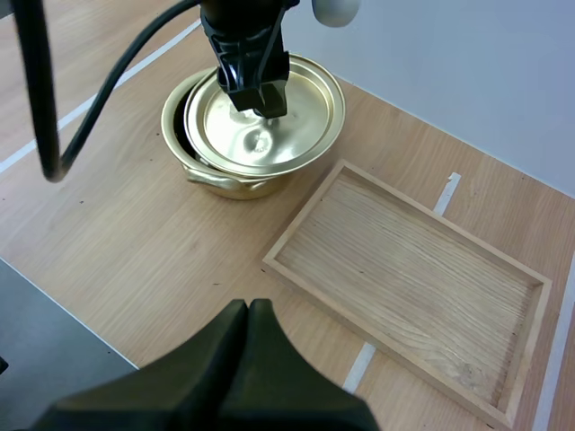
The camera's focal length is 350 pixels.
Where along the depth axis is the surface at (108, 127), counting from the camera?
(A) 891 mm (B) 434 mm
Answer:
(B)
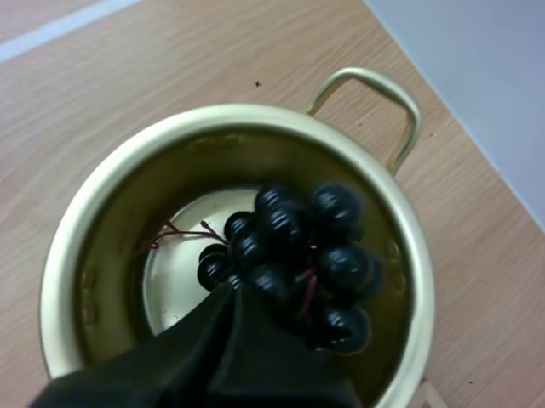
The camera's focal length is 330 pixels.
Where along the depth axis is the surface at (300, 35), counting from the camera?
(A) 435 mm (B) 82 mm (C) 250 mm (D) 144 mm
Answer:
(C)
